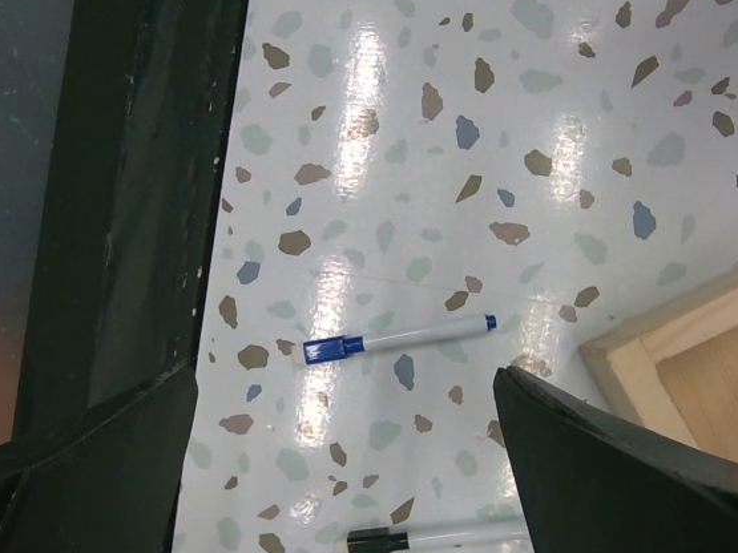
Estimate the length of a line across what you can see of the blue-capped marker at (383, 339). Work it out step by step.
True size ~ 11.3 cm
Edge pixels: (293, 355), (494, 320)
Apparent size = sqrt((494 - 293)**2 + (355 - 320)**2) = 204 px
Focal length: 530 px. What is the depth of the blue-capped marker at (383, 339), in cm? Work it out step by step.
Distance from the camera = focal length * true size / apparent size = 530 * 11.3 / 204 = 29.4 cm
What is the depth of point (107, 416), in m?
0.104
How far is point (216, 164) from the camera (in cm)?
31.0
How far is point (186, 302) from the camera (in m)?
0.312
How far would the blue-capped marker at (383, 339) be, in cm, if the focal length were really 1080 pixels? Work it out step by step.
Distance from the camera = focal length * true size / apparent size = 1080 * 11.3 / 204 = 59.8 cm
